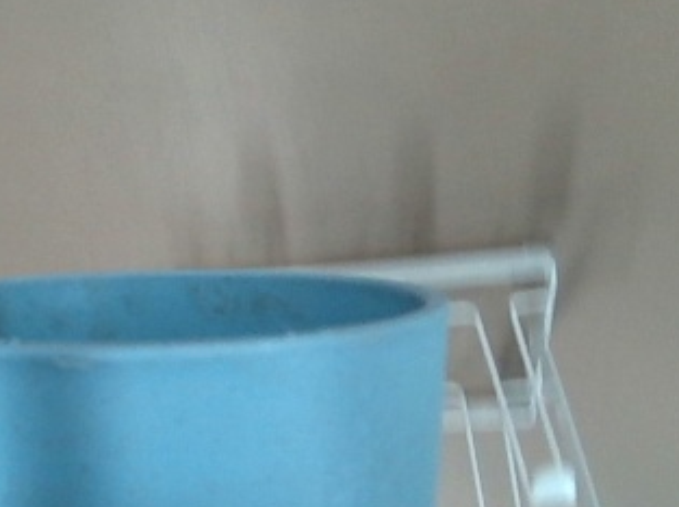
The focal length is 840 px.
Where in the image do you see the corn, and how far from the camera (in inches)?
Not found.
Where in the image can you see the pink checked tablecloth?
Not in this picture.
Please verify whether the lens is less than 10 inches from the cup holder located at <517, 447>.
No.
